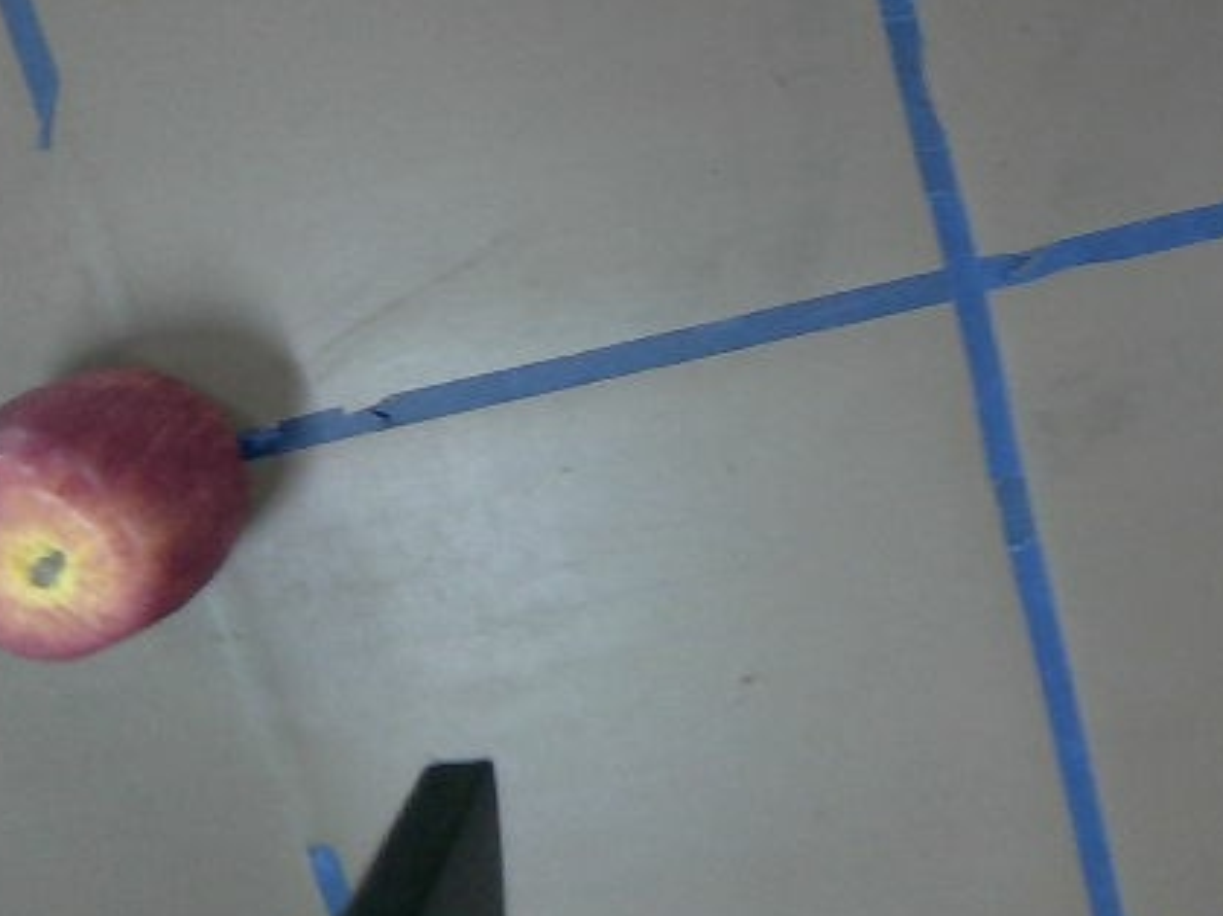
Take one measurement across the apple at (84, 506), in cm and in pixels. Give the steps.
Physical span ~ 7.1 cm
Opposite edges: (37, 388), (135, 632)
Apparent span = sqrt((135 - 37)**2 + (632 - 388)**2) = 263 px
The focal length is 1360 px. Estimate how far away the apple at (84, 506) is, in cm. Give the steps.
Depth = focal length * physical span / apparent span = 1360 * 7.1 / 263 = 36.7 cm
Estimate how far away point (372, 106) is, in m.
0.384
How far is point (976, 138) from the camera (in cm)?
38.1
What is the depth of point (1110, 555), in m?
0.410
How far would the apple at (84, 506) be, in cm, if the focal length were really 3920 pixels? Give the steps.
Depth = focal length * physical span / apparent span = 3920 * 7.1 / 263 = 105.8 cm
